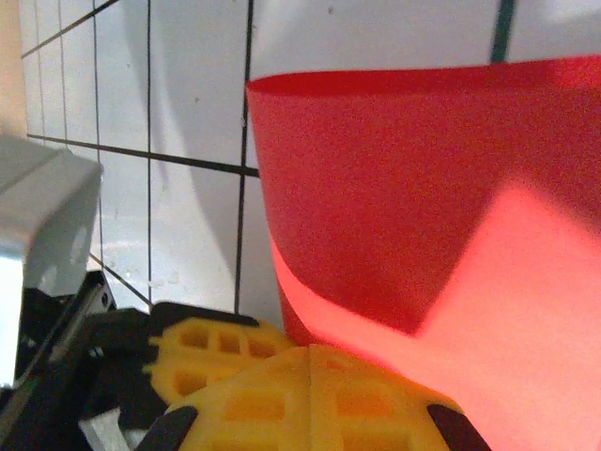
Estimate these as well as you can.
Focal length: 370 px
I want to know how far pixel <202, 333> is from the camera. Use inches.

5.1 inches.

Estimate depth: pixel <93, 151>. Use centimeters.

31.1 centimeters.

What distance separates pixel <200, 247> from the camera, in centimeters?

19.6 centimeters.

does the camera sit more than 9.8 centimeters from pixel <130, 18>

Yes.

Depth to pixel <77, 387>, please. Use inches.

4.0 inches.

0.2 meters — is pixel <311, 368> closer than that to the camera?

Yes.

